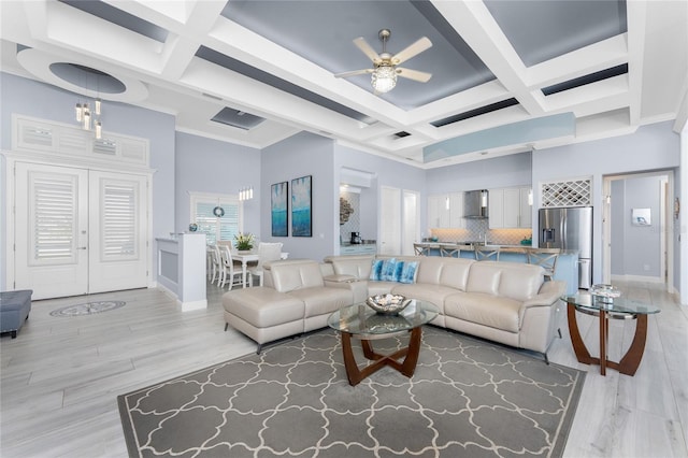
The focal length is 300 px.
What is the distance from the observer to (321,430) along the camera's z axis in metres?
1.84

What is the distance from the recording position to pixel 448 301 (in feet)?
11.3

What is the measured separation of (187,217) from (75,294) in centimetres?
264

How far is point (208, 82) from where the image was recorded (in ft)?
12.8

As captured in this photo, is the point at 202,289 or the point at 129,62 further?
the point at 202,289

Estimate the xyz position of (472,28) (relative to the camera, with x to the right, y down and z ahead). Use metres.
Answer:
(1.16, -1.81, 2.70)

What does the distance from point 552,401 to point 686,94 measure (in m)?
4.63

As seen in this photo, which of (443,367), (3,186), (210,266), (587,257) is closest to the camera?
(443,367)

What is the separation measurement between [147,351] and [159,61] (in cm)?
322

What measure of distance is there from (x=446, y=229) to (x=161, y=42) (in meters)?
7.37

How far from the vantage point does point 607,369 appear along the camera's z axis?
2.60m

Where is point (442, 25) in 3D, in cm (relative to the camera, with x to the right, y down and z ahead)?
(103, -213, 312)

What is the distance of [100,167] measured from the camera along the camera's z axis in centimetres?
546

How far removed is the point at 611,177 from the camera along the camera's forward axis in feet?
19.4

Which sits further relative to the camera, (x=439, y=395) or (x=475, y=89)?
(x=475, y=89)

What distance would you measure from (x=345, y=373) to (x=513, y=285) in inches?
89.1

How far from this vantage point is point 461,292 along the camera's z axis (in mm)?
3668

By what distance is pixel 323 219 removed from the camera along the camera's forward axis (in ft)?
21.0

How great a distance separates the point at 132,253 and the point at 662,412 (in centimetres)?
734

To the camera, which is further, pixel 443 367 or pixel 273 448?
pixel 443 367

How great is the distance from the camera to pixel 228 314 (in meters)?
3.56

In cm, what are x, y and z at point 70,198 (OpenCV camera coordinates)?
(-479, -54, 522)

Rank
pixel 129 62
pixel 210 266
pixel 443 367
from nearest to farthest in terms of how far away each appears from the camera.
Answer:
1. pixel 443 367
2. pixel 129 62
3. pixel 210 266
